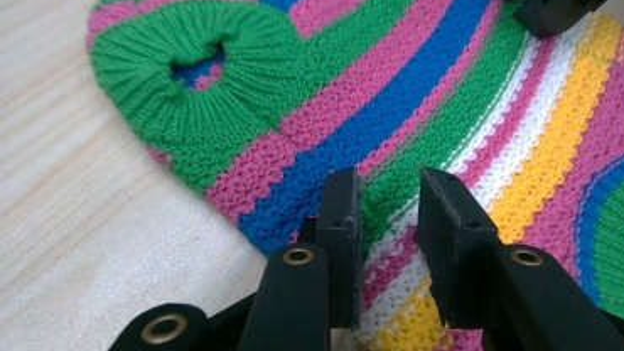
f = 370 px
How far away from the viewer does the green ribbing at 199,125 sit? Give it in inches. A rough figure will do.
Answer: 4in
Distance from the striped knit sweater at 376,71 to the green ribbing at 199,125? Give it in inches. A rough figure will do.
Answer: 2in
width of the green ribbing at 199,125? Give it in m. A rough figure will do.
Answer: 0.06m
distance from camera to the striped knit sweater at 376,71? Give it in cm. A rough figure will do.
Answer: 12cm
